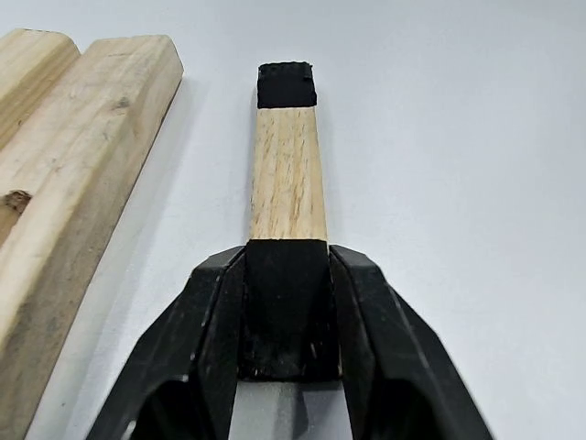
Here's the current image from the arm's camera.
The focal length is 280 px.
If I'm looking through this camera, how far away is the short crossbar @ x=288, y=173? Roughly is fine.
Answer: I'd say 11 cm.
What's the camera depth reading for the spot at pixel x=202, y=288? Roughly is fine.
Answer: Somewhere near 7 cm.
How much distance separates the camera from the spot at pixel x=236, y=256? Roughly is fine.
Answer: The depth is 8 cm.
Could you estimate how far the spot at pixel x=330, y=412 is from the camera? Roughly is fine.
Answer: 8 cm, roughly.
Does the spot at pixel x=125, y=286 sit beyond the 21 cm mark from the camera?
Answer: No
